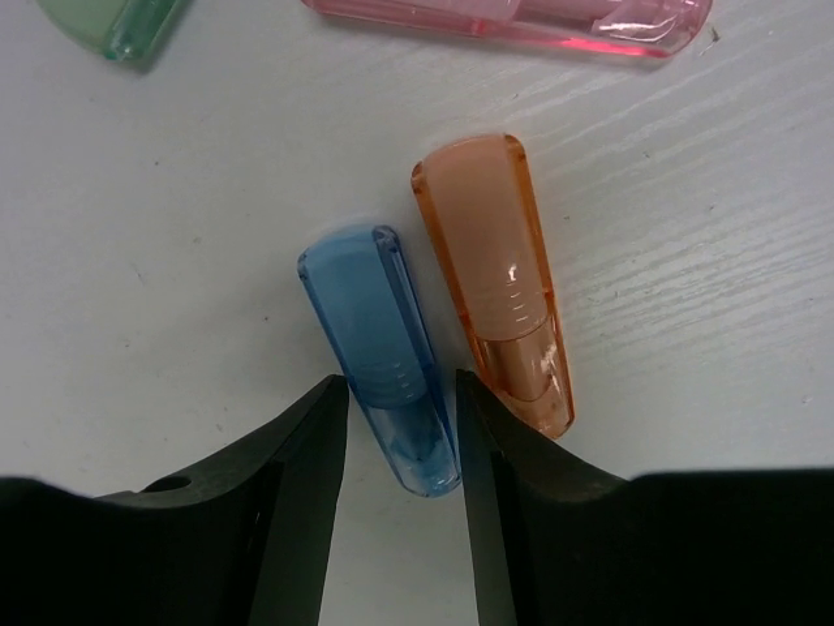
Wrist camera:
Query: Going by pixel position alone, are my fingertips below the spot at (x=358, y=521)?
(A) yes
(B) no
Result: B
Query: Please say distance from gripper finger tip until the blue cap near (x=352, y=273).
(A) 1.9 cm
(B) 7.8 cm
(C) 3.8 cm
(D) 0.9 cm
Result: C
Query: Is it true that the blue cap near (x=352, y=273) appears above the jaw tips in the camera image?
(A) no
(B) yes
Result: B
